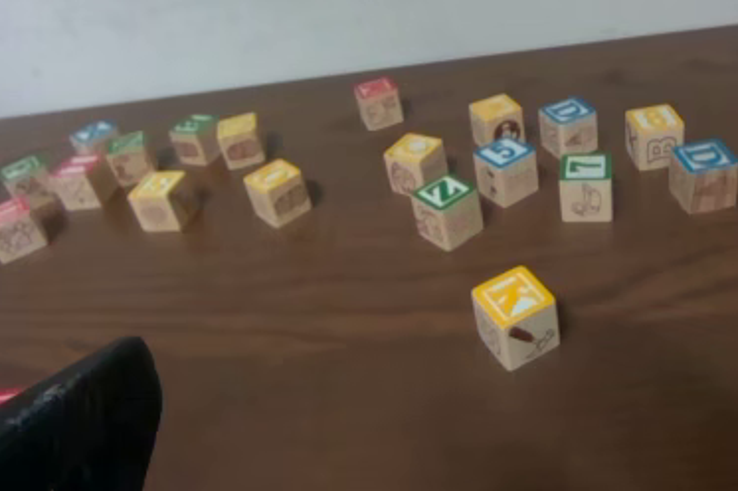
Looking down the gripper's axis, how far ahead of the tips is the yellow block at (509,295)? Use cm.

About 17.9 cm.

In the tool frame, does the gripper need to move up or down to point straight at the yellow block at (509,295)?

Go down.

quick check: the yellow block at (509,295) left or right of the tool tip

Should be right.

